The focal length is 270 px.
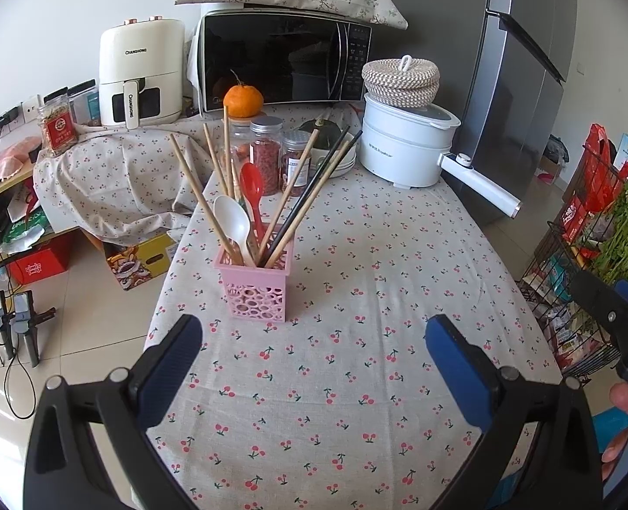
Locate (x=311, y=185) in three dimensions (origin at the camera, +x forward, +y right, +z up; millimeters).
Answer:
(260, -3, 69)

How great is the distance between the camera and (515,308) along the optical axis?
1.151ft

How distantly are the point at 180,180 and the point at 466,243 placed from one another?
0.684m

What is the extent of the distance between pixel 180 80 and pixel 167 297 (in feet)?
1.828

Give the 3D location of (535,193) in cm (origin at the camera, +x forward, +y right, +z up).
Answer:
(149.4, 169.9, 44.3)

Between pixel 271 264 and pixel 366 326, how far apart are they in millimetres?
145

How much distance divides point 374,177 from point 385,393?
48.3 cm

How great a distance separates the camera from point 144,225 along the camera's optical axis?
2.021 feet

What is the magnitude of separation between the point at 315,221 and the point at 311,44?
46.1 centimetres

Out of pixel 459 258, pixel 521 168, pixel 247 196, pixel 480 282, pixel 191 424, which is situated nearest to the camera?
pixel 191 424

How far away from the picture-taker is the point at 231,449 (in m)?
0.206

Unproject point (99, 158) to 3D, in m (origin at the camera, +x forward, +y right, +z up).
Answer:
(0.460, -0.517, 0.225)

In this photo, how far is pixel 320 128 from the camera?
52.8 centimetres

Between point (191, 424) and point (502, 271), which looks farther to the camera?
point (502, 271)

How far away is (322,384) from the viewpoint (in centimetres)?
27.3

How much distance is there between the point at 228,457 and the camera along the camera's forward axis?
0.650 ft

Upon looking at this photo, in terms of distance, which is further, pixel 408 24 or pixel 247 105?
pixel 408 24

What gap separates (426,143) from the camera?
486mm

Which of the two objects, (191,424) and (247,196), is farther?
(247,196)

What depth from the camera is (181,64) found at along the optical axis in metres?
0.497

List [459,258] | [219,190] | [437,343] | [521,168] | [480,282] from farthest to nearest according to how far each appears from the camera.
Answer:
[521,168], [219,190], [459,258], [480,282], [437,343]

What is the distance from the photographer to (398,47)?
64.8 centimetres

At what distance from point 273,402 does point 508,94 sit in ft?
2.842
